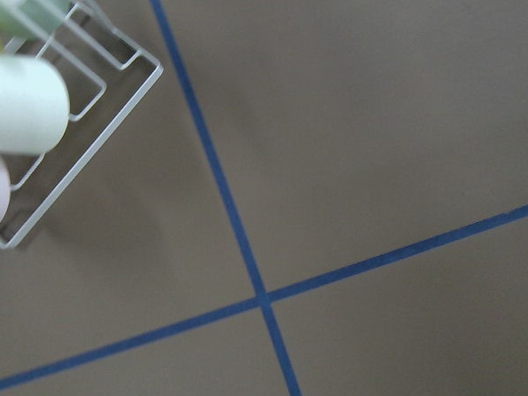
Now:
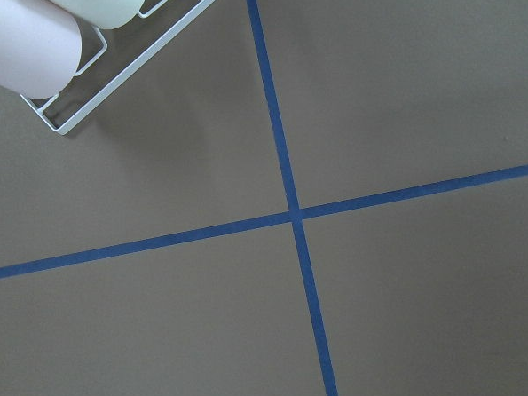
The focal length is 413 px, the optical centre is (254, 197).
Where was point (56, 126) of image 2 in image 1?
[5, 239]
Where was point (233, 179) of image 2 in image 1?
[195, 271]
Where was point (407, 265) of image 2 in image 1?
[382, 336]
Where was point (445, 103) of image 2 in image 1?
[401, 163]
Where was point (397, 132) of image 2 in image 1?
[356, 200]
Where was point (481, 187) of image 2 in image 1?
[447, 246]
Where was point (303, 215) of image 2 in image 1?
[271, 298]
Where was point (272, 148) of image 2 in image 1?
[231, 233]
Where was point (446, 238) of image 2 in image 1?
[418, 303]
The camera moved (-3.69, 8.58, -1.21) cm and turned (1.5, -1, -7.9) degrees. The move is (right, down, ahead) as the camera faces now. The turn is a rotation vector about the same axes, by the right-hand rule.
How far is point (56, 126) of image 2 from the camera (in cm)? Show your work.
Match in image 1: (5, 239)
Lens distortion: small
Corrected for the turn = (5, 239) rotated by (-1.5, 1, 7.9) degrees = (10, 216)
Parallax in y = 216 - 126 = 90 px
Pixels from centre = 216 - 197 = 19 px
Depth = (focal length * move down - pixels from centre * move ahead) / parallax = (413 * 8.58 - 19 * (-1.21)) / 90 = (3543.54 - (-22.99)) / 90 = 3566.53 / 90 = 39.6 cm
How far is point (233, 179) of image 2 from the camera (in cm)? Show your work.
Match in image 1: (195, 271)
Lens distortion: small
Corrected for the turn = (195, 271) rotated by (-1.5, 1, 7.9) degrees = (192, 274)
Parallax in y = 274 - 179 = 95 px
Pixels from centre = 274 - 197 = 77 px
Depth = (focal length * move down - pixels from centre * move ahead) / parallax = (413 * 8.58 - 77 * (-1.21)) / 95 = (3543.54 - (-93.17)) / 95 = 3636.71 / 95 = 38.3 cm
